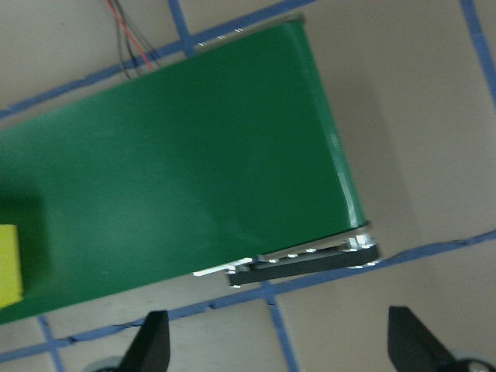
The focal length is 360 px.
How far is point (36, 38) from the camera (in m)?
0.346
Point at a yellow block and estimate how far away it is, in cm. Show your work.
Position in the image: (11, 283)
Opposite edges: (11, 225), (11, 304)
Apparent size = 304 − 225 = 79 px
Actual size ≈ 6.3 cm
Depth = focal length × actual size / apparent size = 360 × 6.3 / 79 = 28.7 cm
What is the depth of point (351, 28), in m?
0.306
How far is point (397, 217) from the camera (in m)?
0.312
